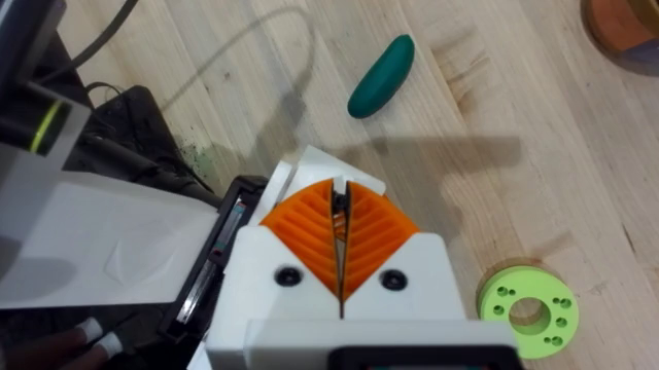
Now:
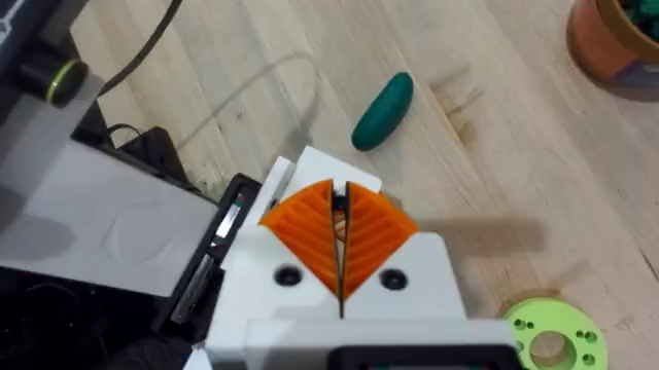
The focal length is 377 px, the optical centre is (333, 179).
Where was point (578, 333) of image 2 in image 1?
[554, 300]
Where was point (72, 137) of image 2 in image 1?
[63, 169]
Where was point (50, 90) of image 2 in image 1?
[35, 141]
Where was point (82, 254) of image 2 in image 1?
[87, 283]
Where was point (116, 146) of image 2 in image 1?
[95, 106]
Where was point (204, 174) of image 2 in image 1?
[192, 137]
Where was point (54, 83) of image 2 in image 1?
[38, 134]
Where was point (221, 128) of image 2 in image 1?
[208, 89]
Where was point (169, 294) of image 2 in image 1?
[173, 299]
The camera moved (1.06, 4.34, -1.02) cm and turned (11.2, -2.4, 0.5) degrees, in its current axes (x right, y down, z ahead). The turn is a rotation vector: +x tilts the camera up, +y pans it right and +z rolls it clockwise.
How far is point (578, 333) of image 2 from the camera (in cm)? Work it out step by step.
Match in image 1: (554, 300)
Lens distortion: small
Without the rotation = (554, 300) rotated by (-11.2, 2.4, -0.5) degrees = (599, 390)
Shift in y = 390 − 333 = 57 px
Pixels from centre = 390 − 179 = 211 px
Depth = (focal length × move down − pixels from centre × move ahead) ÷ shift = (377 × 4.34 − 211 × (-1.02)) ÷ 57 = (1636.18 − (-215.22)) ÷ 57 = 1851.4 ÷ 57 = 32.5 cm
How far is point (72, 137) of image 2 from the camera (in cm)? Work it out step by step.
Match in image 1: (63, 169)
Lens distortion: small
Without the rotation = (63, 169) rotated by (-11.2, 2.4, -0.5) degrees = (83, 245)
Shift in y = 245 − 137 = 108 px
Pixels from centre = 245 − 179 = 66 px
Depth = (focal length × move down − pixels from centre × move ahead) ÷ shift = (377 × 4.34 − 66 × (-1.02)) ÷ 108 = (1636.18 − (-67.32)) ÷ 108 = 1703.5 ÷ 108 = 15.8 cm
